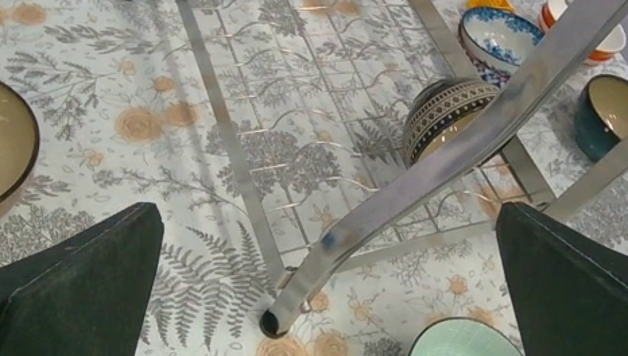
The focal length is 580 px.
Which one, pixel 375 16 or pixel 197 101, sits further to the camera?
pixel 375 16

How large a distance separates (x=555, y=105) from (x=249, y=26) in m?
0.41

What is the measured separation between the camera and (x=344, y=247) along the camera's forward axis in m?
0.35

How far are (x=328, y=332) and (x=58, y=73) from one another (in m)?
0.33

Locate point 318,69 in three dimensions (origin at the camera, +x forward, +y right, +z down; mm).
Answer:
(634, 6, -120)

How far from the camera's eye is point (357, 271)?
51.2cm

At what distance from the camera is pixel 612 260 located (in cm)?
9.9

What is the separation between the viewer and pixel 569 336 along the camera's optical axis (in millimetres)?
106

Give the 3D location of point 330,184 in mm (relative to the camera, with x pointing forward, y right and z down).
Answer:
(554, 17, 5)

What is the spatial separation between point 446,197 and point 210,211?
0.24 metres

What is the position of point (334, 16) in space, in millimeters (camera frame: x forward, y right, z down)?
(695, 26, -197)

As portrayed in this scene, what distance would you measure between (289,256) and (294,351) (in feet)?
0.26

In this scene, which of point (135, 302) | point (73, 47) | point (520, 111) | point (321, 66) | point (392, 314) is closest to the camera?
point (135, 302)

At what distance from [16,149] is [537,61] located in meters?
0.36

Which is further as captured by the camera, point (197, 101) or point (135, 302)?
point (197, 101)

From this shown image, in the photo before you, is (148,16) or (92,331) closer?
(92,331)

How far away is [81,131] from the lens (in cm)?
50.2

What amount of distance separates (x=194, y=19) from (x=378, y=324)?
0.34 m

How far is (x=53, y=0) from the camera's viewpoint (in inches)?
22.44

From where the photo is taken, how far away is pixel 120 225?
12.5cm

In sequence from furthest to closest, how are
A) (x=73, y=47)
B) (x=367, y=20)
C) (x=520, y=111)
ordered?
(x=367, y=20) → (x=73, y=47) → (x=520, y=111)

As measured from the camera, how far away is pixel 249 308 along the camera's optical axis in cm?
46.3

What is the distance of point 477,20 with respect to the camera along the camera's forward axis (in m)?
0.70
